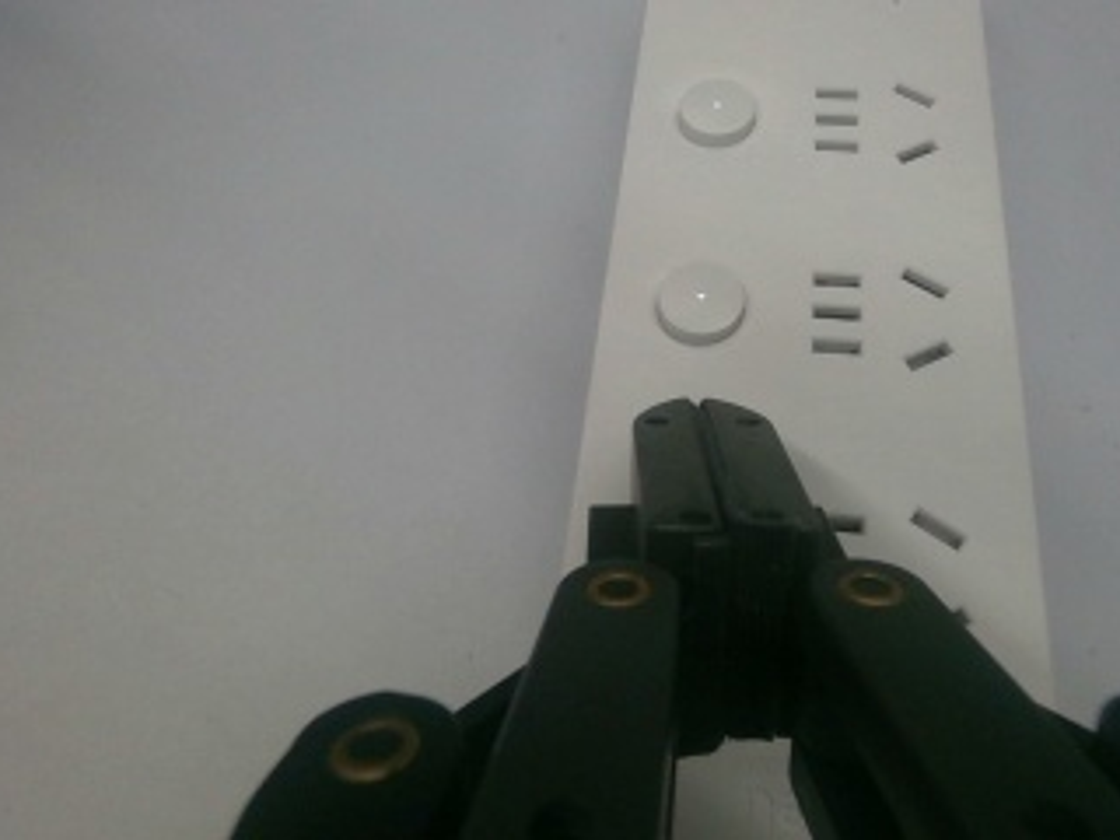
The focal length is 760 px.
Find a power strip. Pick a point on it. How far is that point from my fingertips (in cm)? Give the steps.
Where the fingertips would meet: pixel (671, 463), depth ~ 11.2 cm
Power strip: pixel (806, 299), depth ~ 13.5 cm
Forward = object depth - fingertip depth = 13.5 - 11.2 = 2.3 cm
Right of the fingertips ~ 2.6 cm
Down from the fingertips ~ -2.8 cm
Total distance = sqrt(forward**2 + right**2 + down**2) = sqrt(2.3**2 + 2.6**2 + (-2.8)**2) = 4.5 cm
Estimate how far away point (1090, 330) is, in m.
0.16
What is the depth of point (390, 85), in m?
0.20
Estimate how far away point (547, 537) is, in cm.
14.9
